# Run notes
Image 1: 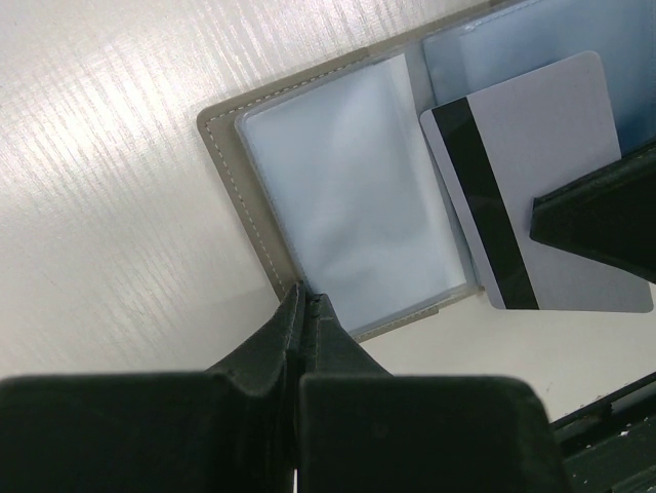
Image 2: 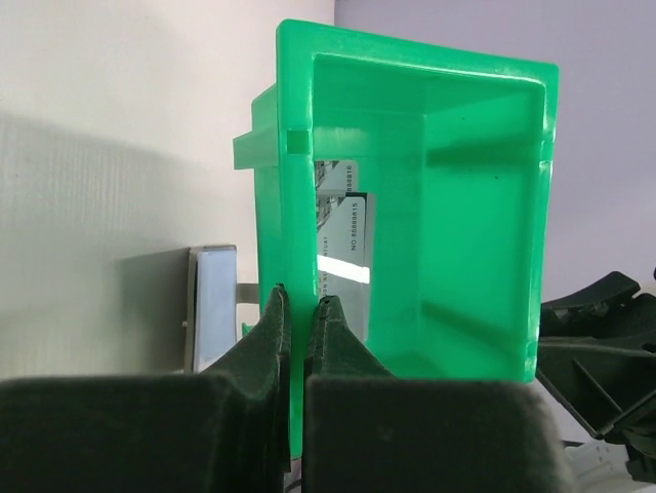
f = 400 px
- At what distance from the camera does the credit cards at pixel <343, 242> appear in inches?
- The credit cards at pixel <343, 242> sits about 8.5 inches away.
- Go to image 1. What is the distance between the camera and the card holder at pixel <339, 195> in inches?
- About 5.5 inches.
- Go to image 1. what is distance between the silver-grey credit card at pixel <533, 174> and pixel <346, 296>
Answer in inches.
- I'd say 3.0 inches.
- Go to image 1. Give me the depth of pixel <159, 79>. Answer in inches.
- That's 4.8 inches.
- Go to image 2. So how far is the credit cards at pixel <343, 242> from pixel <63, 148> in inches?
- roughly 6.2 inches
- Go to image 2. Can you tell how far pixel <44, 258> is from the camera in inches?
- Approximately 8.0 inches.
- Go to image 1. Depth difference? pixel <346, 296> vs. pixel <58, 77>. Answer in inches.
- The gap is 1.4 inches.
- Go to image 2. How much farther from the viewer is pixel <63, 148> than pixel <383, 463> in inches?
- By about 7.2 inches.
